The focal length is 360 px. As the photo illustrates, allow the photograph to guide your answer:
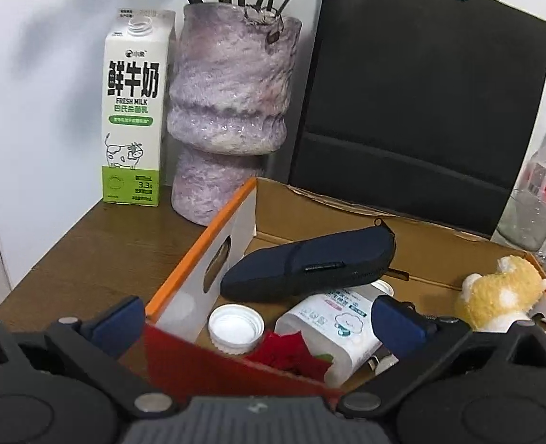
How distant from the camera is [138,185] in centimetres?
40.3

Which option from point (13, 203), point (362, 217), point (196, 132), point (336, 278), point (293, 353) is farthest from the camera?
point (13, 203)

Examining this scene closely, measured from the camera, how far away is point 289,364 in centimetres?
21.1

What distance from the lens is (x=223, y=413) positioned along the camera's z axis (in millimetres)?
57

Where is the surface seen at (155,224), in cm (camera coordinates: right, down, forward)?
(-13.3, 0.3, 38.9)

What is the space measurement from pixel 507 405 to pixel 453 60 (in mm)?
353

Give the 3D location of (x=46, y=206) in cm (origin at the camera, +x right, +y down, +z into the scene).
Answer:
(-40.7, -2.5, 55.0)

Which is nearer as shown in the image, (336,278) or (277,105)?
(336,278)

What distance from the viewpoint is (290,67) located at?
34.2 centimetres

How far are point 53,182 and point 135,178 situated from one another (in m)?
0.250

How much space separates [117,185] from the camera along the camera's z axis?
1.310 feet

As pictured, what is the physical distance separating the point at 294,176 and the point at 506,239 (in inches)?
11.74

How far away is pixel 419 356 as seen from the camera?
0.077m

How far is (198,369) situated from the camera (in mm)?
176

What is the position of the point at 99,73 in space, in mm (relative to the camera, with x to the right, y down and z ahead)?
(-249, -214, 438)

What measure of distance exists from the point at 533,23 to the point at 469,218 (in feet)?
0.778

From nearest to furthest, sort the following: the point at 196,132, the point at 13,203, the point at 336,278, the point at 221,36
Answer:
the point at 336,278
the point at 221,36
the point at 196,132
the point at 13,203

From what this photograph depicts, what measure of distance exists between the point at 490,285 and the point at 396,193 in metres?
0.147

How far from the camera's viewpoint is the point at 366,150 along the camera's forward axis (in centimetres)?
35.4

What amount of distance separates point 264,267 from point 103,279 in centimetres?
14.8

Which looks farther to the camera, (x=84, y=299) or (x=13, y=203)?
(x=13, y=203)

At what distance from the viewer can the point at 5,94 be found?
455 mm

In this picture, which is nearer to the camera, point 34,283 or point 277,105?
point 34,283
